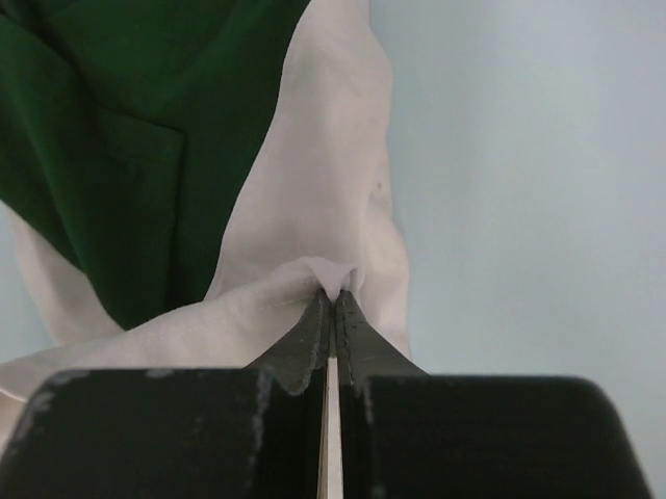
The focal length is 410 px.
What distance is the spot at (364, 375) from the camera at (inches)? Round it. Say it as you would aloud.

three inches

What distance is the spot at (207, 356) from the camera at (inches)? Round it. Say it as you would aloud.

seven inches

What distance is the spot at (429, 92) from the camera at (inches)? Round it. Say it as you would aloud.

nine inches

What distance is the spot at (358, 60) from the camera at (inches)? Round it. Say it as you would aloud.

eight inches

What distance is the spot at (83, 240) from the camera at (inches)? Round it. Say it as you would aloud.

eight inches

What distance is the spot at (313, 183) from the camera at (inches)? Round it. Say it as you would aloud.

eight inches

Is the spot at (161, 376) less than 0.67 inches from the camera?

no

